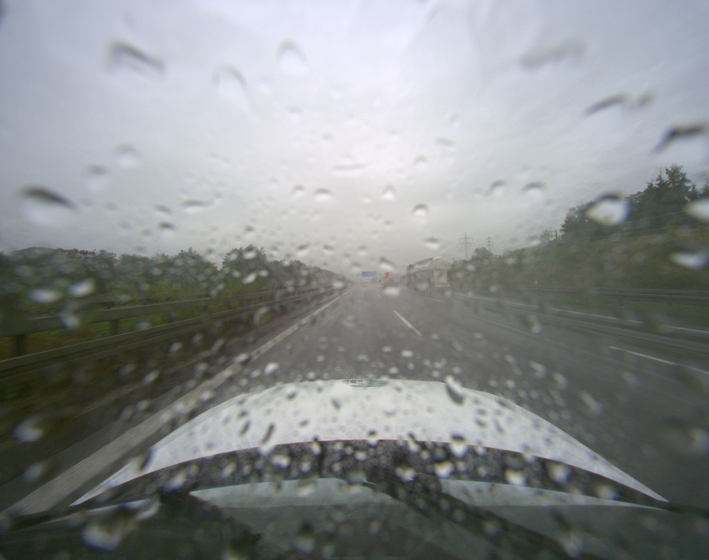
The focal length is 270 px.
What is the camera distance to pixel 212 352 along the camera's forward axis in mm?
6206

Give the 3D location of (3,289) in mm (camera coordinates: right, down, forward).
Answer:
(-28389, 916, 21149)

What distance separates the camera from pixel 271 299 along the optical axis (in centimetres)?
1249

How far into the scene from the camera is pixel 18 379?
3.06 meters

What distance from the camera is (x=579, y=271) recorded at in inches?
844

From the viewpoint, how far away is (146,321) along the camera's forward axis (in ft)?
19.9

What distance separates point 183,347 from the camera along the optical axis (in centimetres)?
630

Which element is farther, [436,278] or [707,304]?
[436,278]

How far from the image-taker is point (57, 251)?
89.2 feet

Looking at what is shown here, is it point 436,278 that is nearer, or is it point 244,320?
point 244,320

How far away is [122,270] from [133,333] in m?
40.8

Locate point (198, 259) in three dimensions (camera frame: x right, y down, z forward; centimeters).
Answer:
(-2894, -328, 4780)

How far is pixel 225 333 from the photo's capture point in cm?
777

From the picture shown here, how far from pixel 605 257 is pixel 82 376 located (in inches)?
1127

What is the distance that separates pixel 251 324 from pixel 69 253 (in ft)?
112

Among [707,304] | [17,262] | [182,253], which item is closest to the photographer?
[707,304]

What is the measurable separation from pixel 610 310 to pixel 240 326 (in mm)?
16781

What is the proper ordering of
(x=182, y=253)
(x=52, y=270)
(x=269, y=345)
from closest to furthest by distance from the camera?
(x=269, y=345), (x=52, y=270), (x=182, y=253)

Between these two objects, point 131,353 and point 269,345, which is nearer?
point 131,353

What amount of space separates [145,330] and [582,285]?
80.3ft

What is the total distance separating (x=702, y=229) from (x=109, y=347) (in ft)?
87.5

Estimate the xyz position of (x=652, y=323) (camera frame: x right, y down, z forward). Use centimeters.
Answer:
(931, 142, 844)

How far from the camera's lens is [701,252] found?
1476 centimetres
